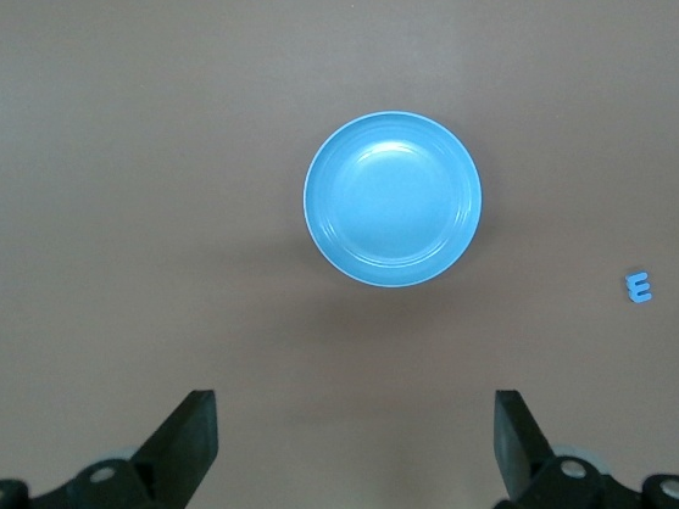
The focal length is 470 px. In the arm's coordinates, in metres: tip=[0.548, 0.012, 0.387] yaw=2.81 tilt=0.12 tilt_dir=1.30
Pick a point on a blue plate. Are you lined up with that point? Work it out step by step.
Blue plate: pixel (391, 186)
Going straight down, the gripper lands at: (374, 206)
Gap right in the picture ≈ 0.021 m
Gap up in the picture ≈ 0.023 m
Picture right, in the arm's axes = (cos(yaw), sin(yaw)) = (cos(2.81), sin(2.81)) = (-0.946, 0.326)
Picture up, in the arm's axes = (-sin(yaw), cos(yaw)) = (-0.326, -0.946)
Move = gap right × picture right + gap up × picture up = 0.021 × (-0.946, 0.326) + 0.023 × (-0.326, -0.946) = (-0.027, -0.015) m
Goal = tip + move = (0.548, 0.012) + (-0.027, -0.015) = (0.521, -0.003) m
Length of the move = √((-0.027)² + (-0.015)²) = 0.031 m
Lined up (within 0.02 m)? 0.031 ≥ 0.02, so no
